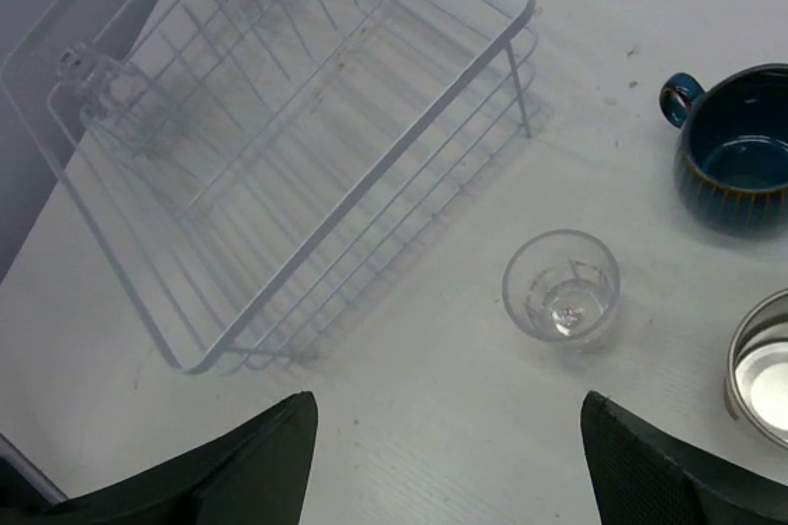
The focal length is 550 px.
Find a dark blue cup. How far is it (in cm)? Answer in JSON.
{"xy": [763, 137], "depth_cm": 33.7}
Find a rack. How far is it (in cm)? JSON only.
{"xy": [282, 137], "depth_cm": 49.8}
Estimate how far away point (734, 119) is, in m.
0.327
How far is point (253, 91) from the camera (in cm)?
52.9
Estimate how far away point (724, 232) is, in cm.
33.0
